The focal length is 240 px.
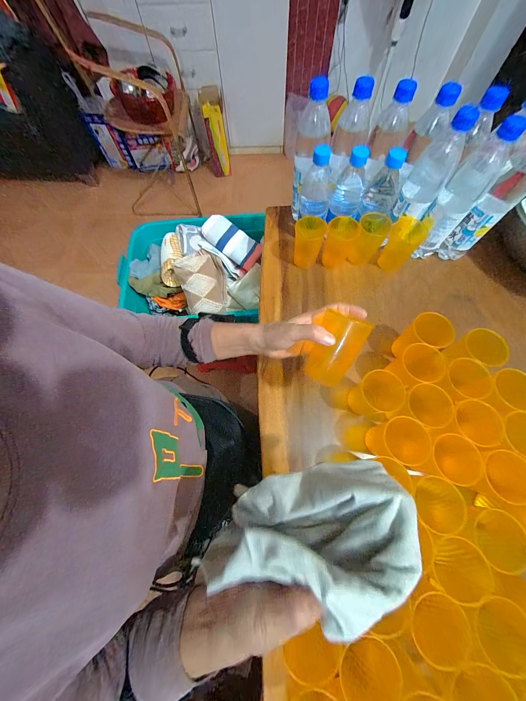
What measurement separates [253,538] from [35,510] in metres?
0.16

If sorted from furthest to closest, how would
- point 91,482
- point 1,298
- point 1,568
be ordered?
1. point 91,482
2. point 1,298
3. point 1,568

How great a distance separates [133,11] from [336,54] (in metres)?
1.38

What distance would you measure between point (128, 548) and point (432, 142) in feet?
2.30

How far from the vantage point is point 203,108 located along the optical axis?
142.9 centimetres

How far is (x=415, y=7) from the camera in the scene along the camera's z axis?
4.694 feet

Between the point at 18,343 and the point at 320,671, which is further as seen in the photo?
the point at 320,671

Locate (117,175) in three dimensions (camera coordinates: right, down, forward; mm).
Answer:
(-1089, -1314, 1794)

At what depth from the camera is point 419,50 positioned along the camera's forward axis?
1622 mm

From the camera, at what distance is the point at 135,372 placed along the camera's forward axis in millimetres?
276

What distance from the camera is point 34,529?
176 mm

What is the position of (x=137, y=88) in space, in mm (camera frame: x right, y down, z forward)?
(-597, -1243, 1135)

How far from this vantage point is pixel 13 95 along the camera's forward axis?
1394 millimetres

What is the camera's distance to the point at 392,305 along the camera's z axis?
19.92 inches

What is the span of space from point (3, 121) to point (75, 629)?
2.72 m

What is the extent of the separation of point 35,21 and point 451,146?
197.0 cm

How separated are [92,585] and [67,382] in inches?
6.64

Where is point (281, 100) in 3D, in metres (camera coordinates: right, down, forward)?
(0.164, -2.160, 2.066)

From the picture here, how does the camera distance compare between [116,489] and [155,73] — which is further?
[155,73]

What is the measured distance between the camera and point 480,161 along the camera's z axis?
38.4 cm

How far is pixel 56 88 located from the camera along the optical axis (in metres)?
1.43

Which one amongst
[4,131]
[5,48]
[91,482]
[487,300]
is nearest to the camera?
[91,482]

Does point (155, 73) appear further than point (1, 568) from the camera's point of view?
Yes
